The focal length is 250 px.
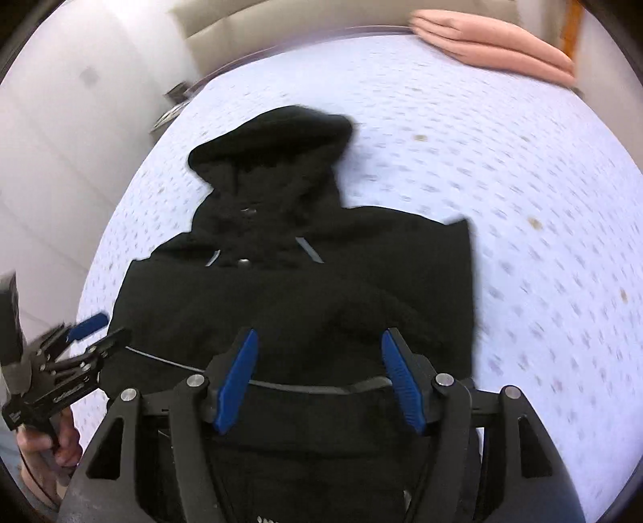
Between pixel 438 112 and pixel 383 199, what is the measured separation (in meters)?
0.33

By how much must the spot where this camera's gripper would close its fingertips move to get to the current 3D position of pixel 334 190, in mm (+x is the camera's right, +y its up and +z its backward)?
(15, 146, -203)

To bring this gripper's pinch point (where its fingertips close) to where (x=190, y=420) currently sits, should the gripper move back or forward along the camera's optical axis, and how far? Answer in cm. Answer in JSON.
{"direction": "back", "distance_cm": 7.5}

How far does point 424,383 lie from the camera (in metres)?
0.07

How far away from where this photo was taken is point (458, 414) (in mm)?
56

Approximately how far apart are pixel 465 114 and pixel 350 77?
15.48 inches

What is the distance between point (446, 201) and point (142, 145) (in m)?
1.70

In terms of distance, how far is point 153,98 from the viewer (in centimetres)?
105.6

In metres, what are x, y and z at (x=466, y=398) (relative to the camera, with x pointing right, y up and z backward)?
(0.048, -0.044, -0.062)

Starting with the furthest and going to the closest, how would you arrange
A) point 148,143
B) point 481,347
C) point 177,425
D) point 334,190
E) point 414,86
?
point 148,143, point 414,86, point 334,190, point 481,347, point 177,425

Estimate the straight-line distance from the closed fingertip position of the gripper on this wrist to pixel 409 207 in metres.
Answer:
0.27

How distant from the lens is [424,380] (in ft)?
0.25

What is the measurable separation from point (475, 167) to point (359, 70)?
58.0 centimetres

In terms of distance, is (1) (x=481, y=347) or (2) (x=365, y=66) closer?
(1) (x=481, y=347)

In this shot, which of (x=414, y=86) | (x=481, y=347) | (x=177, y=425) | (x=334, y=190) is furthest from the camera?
(x=414, y=86)

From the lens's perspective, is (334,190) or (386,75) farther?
(386,75)

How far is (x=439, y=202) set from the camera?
32.8 cm

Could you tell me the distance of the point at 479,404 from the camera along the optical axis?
6.2 cm

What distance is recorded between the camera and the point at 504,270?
256 mm

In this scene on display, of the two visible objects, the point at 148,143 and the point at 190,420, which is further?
the point at 148,143

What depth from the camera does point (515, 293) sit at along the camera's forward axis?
0.24 meters

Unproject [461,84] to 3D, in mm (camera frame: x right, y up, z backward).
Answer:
(431, 570, -500)

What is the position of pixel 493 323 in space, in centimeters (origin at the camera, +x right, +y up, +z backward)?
(20.4, -6.7, -23.4)

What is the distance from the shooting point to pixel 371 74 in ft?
1.93

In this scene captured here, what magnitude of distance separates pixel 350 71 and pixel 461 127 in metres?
0.48

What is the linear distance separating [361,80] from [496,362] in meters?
0.77

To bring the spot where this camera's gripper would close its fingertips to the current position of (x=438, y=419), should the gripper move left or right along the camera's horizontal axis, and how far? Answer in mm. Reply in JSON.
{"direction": "right", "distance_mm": 35}
